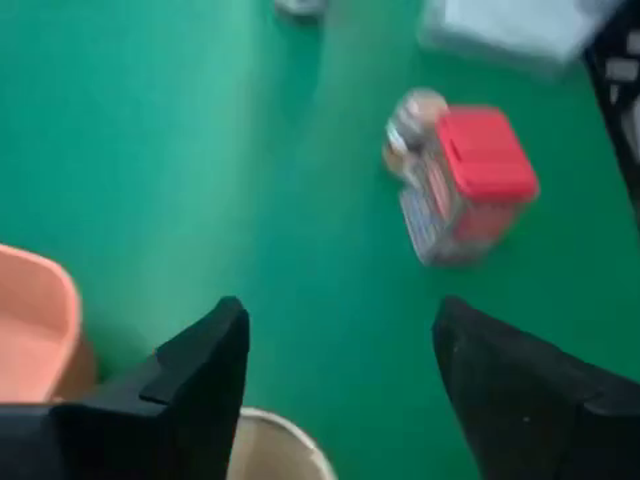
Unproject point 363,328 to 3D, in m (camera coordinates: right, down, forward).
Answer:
(0.027, 0.056, 0.274)

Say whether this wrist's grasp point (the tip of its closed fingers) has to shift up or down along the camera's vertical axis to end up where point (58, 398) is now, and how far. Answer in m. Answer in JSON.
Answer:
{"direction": "down", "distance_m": 0.043}

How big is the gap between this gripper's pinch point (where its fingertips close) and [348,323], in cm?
16.8

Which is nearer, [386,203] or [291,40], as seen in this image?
[386,203]

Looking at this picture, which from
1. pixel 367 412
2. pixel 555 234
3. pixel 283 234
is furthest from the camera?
pixel 555 234

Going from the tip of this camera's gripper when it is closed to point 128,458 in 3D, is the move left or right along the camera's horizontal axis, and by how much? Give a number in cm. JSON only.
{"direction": "left", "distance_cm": 2.6}

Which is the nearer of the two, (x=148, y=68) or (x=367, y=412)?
(x=367, y=412)

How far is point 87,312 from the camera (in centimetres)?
25.4

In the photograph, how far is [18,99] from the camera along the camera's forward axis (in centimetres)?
34.1

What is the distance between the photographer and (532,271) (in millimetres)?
315

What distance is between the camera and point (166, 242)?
0.288m

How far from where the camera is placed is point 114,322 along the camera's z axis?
0.831 ft

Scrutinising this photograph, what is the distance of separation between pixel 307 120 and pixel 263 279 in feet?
0.534

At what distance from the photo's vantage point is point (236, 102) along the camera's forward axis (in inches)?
14.86

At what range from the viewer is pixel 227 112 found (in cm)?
36.8

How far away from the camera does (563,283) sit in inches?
12.34

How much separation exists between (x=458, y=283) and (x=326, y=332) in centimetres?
10.0

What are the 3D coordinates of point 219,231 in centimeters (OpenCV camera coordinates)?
(-7.0, -0.6, 29.8)

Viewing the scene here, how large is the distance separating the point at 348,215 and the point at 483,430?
245mm

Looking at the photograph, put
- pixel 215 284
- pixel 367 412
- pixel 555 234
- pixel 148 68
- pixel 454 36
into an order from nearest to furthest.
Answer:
pixel 367 412 → pixel 215 284 → pixel 555 234 → pixel 148 68 → pixel 454 36

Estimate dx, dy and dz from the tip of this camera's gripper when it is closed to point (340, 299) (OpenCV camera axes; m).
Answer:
(0.008, 0.018, 0.172)

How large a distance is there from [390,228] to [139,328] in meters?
0.183

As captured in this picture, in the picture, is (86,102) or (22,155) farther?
(86,102)

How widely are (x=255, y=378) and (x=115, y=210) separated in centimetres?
15.4

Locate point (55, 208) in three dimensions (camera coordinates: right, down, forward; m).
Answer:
(-0.184, -0.022, 0.290)

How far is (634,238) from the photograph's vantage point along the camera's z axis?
34.9 cm

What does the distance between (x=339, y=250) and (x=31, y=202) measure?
0.217 m
